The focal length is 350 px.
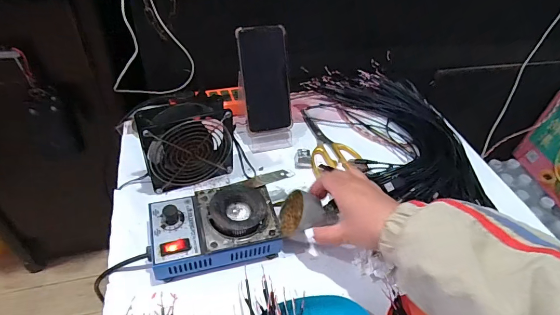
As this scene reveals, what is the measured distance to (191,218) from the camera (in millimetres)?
432

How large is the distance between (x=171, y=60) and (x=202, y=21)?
0.083 meters

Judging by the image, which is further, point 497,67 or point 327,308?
point 497,67

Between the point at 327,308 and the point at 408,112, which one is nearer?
the point at 327,308

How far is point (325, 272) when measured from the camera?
44.5cm

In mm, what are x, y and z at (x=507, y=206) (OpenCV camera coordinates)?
(345, 74, 537)

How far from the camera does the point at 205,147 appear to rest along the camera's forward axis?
0.488 m

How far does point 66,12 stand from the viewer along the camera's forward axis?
0.521 meters

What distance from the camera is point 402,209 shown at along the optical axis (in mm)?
353

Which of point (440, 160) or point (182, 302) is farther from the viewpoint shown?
point (440, 160)

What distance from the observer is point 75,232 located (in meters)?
0.874

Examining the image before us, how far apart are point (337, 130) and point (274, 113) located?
0.130m

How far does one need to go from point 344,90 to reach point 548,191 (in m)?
0.682

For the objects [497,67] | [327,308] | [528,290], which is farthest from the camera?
[497,67]

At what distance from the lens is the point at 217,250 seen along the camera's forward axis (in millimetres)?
408

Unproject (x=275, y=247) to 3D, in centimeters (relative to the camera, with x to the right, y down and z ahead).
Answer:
(-0.5, 11.0, 43.4)

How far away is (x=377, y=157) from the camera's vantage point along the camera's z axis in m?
0.600

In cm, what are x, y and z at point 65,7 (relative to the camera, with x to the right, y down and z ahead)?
(-31.2, -21.8, 51.6)

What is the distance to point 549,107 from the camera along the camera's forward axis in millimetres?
913

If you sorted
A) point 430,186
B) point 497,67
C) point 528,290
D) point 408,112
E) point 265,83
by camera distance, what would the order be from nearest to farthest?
1. point 528,290
2. point 430,186
3. point 265,83
4. point 408,112
5. point 497,67

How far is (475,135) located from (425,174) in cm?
47.4

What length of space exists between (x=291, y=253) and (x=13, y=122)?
630mm

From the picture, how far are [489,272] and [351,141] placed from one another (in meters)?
0.369
